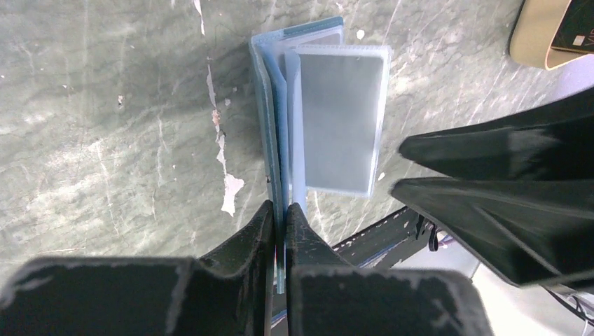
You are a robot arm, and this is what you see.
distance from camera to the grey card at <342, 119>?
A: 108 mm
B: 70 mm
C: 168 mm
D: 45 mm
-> C
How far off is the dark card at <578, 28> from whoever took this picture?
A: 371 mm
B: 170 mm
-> A
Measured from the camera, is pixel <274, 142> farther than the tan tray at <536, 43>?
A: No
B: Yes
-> A
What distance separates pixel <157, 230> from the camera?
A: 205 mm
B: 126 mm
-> A
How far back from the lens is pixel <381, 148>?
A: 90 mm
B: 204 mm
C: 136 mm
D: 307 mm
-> D
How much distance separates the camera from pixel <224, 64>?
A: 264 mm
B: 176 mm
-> B
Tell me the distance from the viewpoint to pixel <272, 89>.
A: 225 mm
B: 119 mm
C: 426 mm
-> B
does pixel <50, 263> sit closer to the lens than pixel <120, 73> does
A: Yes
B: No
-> A
